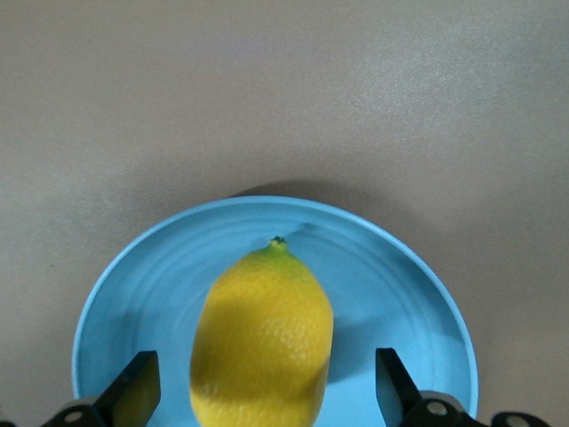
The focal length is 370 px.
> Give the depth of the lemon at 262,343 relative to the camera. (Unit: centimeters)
13.3 cm from the camera.
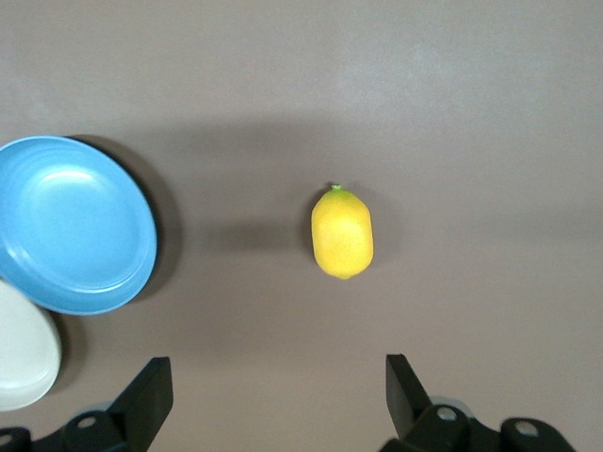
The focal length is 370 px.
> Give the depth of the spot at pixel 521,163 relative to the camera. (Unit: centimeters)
34.9 cm from the camera.
